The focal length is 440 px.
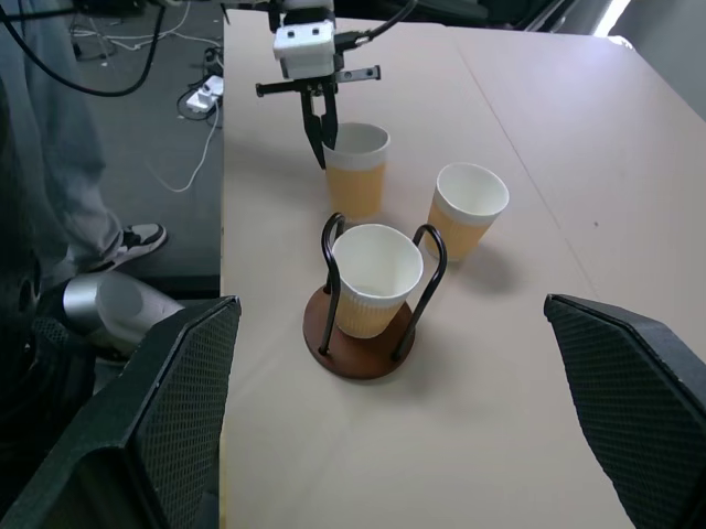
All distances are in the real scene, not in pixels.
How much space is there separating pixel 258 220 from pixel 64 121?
0.621m

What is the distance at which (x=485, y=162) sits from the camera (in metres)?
0.557

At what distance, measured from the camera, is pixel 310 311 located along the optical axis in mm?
400

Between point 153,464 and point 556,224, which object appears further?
point 556,224

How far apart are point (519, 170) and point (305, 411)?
0.405 meters

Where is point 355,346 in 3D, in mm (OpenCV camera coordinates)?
(6, 69, 383)

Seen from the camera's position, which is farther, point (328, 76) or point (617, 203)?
point (617, 203)

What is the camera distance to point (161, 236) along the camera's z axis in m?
1.487

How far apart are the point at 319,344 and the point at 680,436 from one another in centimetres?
32.9

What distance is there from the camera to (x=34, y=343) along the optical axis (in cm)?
38.8

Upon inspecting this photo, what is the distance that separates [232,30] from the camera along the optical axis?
65.6cm

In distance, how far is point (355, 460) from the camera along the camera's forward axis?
1.105ft

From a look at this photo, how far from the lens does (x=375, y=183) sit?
441 millimetres

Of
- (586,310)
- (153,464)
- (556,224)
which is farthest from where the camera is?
(556,224)

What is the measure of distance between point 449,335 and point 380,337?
6.8cm

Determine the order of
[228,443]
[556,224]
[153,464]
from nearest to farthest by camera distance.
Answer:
[153,464]
[228,443]
[556,224]

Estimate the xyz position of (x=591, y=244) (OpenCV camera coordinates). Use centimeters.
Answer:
(27.9, -2.8, 50.1)

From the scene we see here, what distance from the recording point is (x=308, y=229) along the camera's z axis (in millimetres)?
458

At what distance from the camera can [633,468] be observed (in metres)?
0.074

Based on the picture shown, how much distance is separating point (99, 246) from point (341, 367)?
113.2 centimetres

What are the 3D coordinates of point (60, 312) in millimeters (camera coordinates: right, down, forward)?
(-305, 47, 457)

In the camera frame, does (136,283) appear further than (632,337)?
Yes

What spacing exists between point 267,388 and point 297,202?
20.8 centimetres
